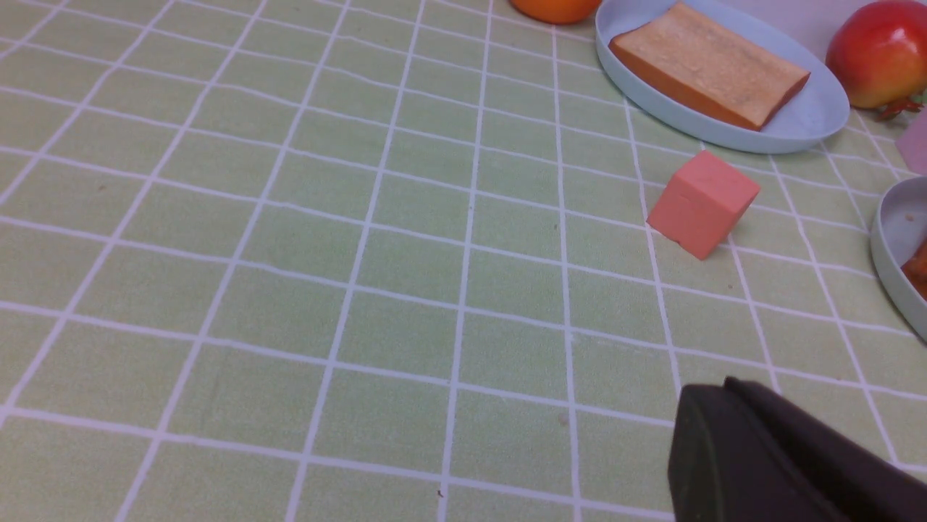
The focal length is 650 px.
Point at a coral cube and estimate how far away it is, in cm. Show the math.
Location: (702, 202)
Opposite edges: (675, 241), (729, 164)
Size in the image = sqrt((729 - 675)^2 + (241 - 164)^2) = 94 px
Physical size ≈ 4.6 cm
Distance = focal length * physical size / size in the image = 650 * 4.6 / 94 = 31.8 cm
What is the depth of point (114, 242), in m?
0.260
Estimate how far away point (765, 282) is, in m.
0.334
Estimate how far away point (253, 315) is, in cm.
25.2
